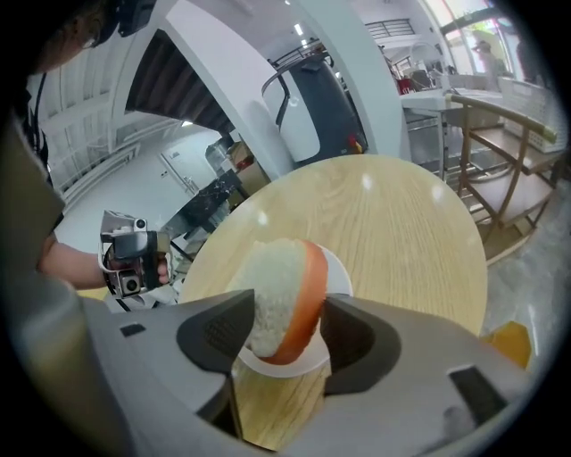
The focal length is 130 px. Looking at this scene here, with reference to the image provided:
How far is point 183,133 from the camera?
2.68 metres

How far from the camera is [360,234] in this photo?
14.7cm

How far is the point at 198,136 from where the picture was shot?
3.07 m

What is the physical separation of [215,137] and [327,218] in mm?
4982

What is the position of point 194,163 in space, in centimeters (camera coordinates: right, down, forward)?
(-244.5, -167.6, 299.3)

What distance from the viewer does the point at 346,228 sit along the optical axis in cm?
16.6

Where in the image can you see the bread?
(282, 294)

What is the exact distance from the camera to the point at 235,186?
942 millimetres

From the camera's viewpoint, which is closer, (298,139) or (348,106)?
(348,106)

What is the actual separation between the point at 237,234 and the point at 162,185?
11.291 feet

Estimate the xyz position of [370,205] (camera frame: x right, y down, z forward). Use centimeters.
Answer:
(11.6, -2.9, 16.6)

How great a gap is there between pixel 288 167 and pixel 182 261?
9.314ft

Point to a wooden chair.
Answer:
(509, 144)

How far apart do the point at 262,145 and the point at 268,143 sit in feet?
0.38

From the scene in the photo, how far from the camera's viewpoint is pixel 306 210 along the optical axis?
0.24 metres

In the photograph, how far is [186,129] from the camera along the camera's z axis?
275.0 centimetres

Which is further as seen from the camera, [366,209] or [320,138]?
[320,138]

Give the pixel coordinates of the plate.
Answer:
[340, 278]

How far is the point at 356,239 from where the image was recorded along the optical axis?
146 mm

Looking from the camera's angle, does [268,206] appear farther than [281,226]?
Yes
